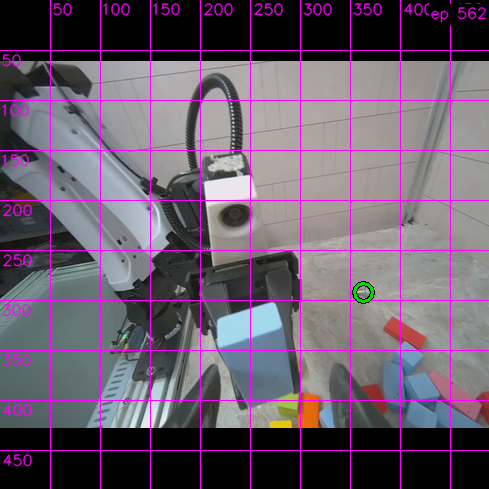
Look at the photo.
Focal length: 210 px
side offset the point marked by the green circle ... right 20.1 centimetres
